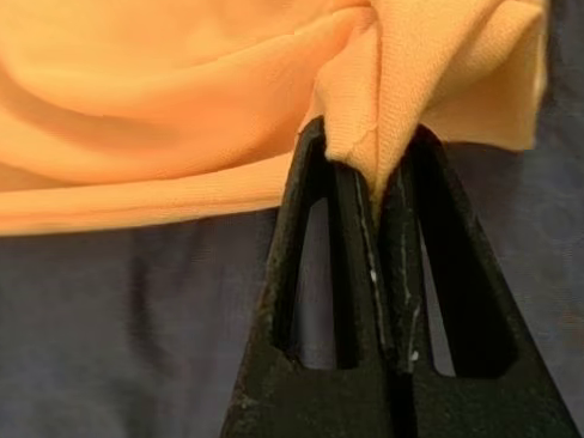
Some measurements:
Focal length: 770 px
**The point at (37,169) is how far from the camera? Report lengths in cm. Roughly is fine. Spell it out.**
nineteen centimetres

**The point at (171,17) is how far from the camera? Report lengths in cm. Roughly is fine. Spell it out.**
eighteen centimetres

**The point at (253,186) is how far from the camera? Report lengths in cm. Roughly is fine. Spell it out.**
sixteen centimetres

